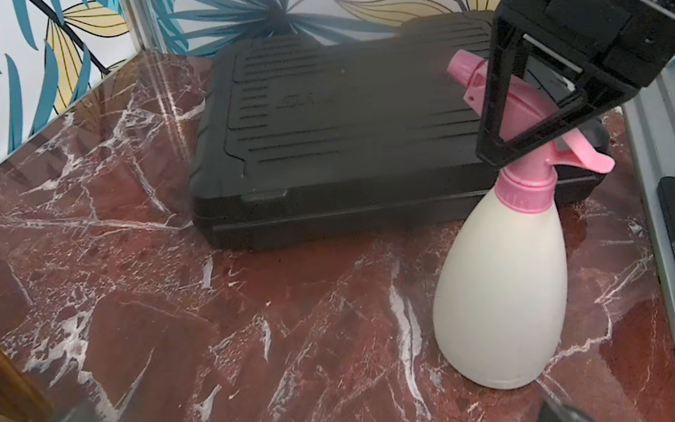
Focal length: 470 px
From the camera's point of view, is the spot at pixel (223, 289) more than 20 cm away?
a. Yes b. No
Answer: a
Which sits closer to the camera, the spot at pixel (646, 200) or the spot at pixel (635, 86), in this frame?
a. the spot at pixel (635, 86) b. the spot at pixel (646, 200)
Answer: a
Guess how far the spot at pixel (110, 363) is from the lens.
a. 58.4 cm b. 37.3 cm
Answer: b
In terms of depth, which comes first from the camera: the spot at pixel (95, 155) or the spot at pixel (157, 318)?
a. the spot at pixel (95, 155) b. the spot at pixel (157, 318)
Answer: b
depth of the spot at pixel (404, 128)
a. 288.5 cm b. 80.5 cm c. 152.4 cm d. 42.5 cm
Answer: d
